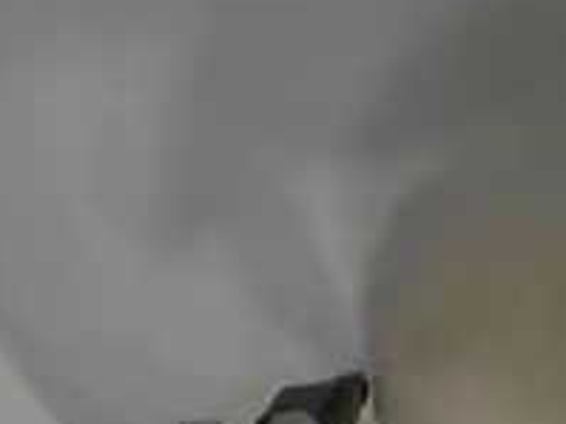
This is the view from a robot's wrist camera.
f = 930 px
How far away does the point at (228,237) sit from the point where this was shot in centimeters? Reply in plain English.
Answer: Depth: 23.9 centimeters.
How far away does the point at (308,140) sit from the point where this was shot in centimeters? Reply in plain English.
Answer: Depth: 23.3 centimeters.
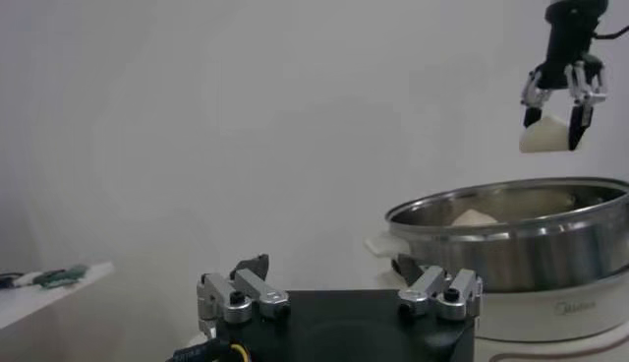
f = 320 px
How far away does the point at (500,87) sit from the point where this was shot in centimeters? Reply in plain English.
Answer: Depth: 72.8 centimeters.
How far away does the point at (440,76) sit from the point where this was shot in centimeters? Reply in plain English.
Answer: Depth: 72.5 centimeters.
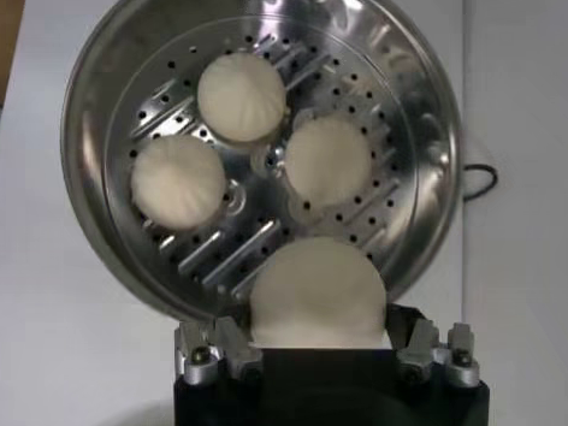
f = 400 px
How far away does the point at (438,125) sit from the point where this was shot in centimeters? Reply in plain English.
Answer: Depth: 31.1 centimeters.
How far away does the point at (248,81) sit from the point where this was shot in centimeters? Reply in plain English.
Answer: Depth: 32.2 centimeters.
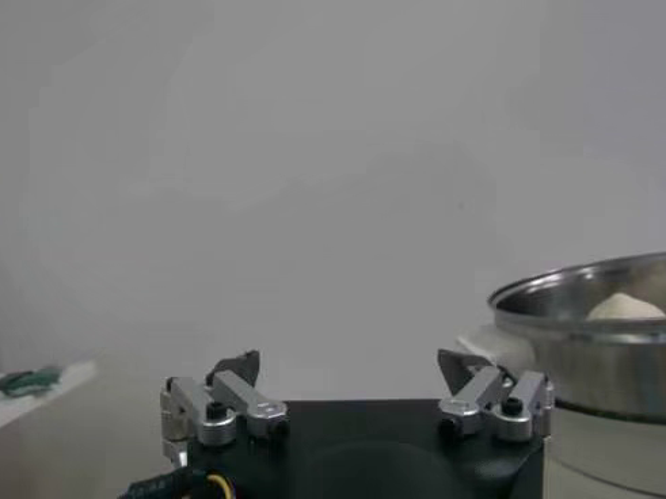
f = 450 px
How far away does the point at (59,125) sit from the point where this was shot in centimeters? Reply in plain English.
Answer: Depth: 70.8 centimeters.
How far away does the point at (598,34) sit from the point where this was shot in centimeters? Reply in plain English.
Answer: Depth: 67.8 centimeters.
